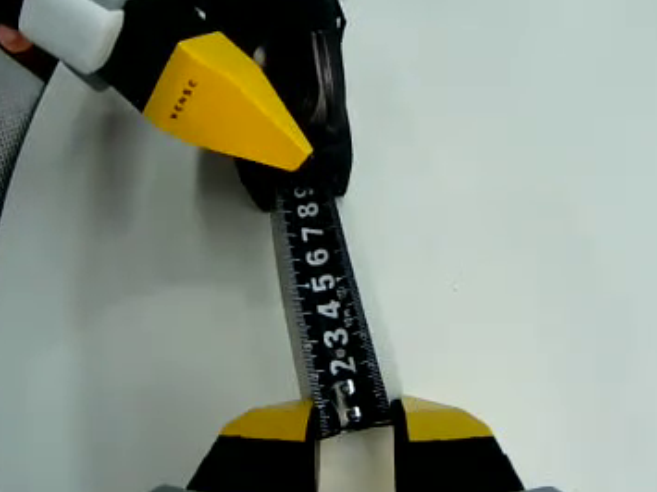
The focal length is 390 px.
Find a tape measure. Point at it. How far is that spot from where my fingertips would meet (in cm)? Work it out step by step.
Where the fingertips would meet: at (355, 394), depth ≈ 12.5 cm
Tape measure: at (339, 372), depth ≈ 11.6 cm
Forward = object depth − fingertip depth = 11.6 − 12.5 = -0.9 cm
Right of the fingertips ≈ -0.5 cm
Down from the fingertips ≈ -1.2 cm
Distance = √(forward² + right² + down²) = √((-0.9)² + (-0.5)² + (-1.2)²) = 1.6 cm
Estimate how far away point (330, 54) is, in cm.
12.5
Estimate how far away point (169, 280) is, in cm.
15.0
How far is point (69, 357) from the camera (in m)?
0.13
